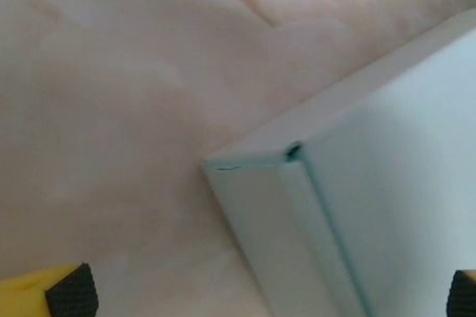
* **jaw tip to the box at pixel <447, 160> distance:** 5.9 centimetres
